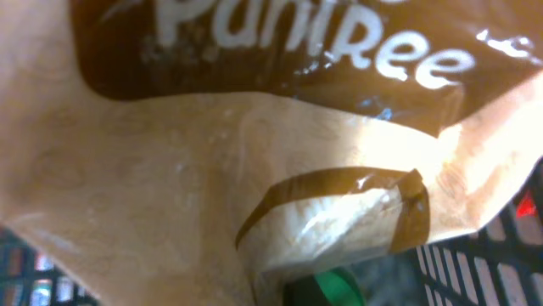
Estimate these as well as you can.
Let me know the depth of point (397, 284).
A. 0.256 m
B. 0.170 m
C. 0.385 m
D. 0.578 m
A
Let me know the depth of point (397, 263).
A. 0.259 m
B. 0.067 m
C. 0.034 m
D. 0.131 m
A
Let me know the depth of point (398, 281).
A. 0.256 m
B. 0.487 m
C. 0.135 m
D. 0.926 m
A
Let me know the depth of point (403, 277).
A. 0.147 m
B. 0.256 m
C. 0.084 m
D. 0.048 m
B
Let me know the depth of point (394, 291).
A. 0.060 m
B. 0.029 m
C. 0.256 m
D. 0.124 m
C
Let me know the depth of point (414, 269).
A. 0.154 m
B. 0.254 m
B
